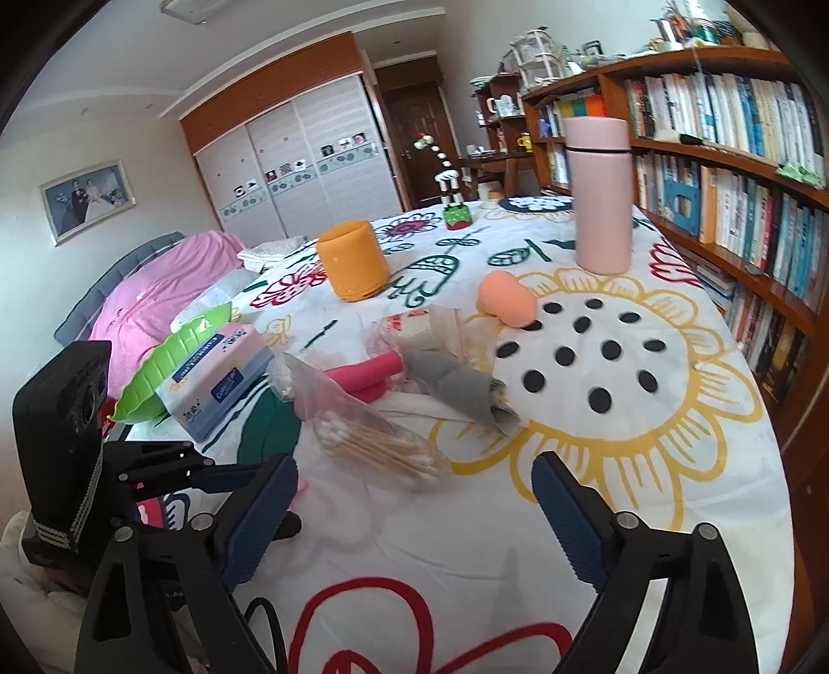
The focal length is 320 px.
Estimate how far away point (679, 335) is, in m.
0.185
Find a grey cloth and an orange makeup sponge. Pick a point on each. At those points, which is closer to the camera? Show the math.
Grey cloth: pixel (470, 392), depth ≈ 16.4 cm
Orange makeup sponge: pixel (502, 296), depth ≈ 23.8 cm
Comparison: 16.4 < 23.8
Answer: grey cloth
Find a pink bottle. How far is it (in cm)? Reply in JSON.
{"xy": [600, 162], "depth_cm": 20.1}
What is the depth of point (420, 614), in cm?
11.3
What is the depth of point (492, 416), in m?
0.153
